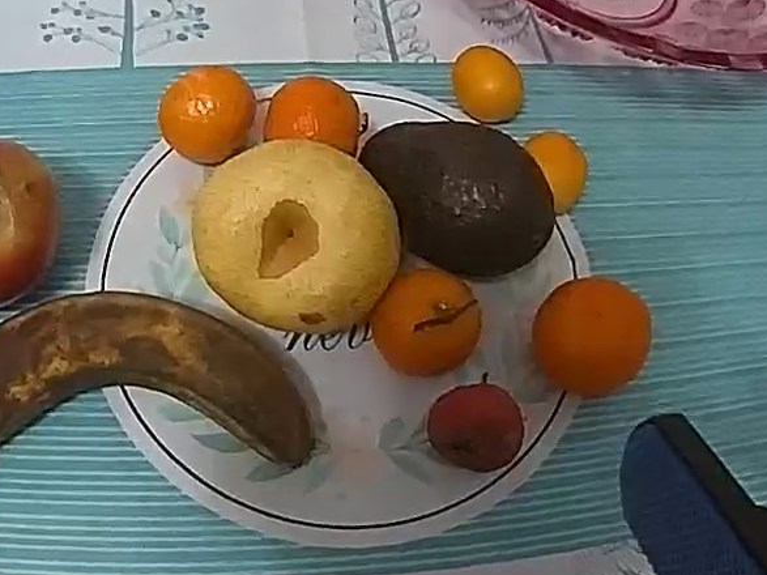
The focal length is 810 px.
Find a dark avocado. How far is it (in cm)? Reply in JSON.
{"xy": [460, 200], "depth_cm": 29.0}
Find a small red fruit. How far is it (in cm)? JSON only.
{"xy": [476, 426], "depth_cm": 26.0}
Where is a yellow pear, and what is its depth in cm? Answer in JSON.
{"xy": [293, 233], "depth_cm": 27.3}
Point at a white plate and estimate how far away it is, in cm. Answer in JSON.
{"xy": [375, 511], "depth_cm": 26.7}
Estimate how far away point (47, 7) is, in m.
0.396
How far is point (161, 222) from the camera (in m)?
0.329
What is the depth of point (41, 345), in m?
0.267
